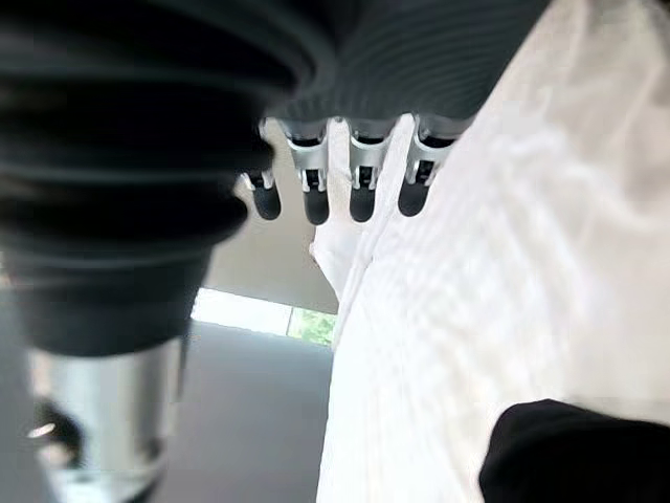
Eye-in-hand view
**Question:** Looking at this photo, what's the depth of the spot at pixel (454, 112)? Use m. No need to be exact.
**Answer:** 0.10 meters

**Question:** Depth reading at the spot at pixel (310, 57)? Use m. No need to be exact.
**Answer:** 0.06 meters

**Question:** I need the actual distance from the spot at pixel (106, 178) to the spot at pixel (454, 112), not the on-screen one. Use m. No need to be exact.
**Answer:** 0.10 meters

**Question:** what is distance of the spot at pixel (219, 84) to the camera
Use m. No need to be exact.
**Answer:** 0.05 meters

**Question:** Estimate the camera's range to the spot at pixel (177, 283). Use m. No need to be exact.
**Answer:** 0.08 meters

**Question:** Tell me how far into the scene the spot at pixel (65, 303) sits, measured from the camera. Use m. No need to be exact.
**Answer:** 0.07 meters

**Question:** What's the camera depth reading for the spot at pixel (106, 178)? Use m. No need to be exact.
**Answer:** 0.06 meters

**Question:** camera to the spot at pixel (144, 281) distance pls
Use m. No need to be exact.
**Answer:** 0.07 meters

